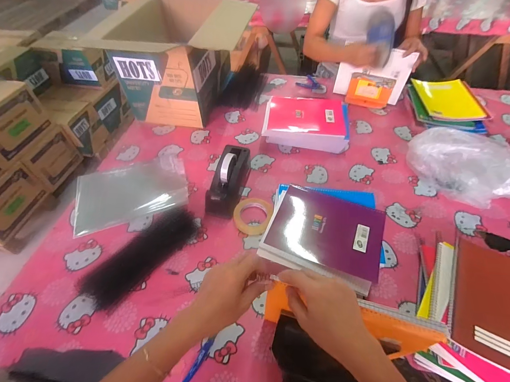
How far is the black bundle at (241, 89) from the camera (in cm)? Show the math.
Endpoints: (254, 65), (228, 107)
Real size: about 21.5 cm
Size in the image = sqrt((254 - 228)^2 + (107 - 65)^2) = 49 px
Focal length: about 260 px
Distance = focal length * real size / size in the image = 260 * 21.5 / 49 = 114.1 cm
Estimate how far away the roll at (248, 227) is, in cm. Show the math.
Endpoints: (232, 216), (272, 216)
Real size: about 10.7 cm
Size in the image = 272 - 232 = 40 px
Distance = focal length * real size / size in the image = 260 * 10.7 / 40 = 69.5 cm
